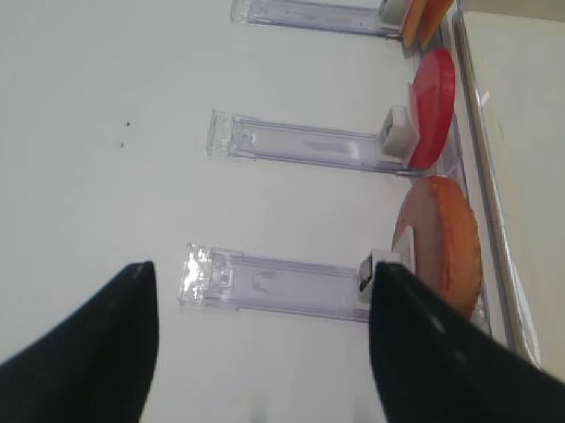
- TCP lateral offset to the tomato slice at [432, 107] (mm; use signs: + is right): 111
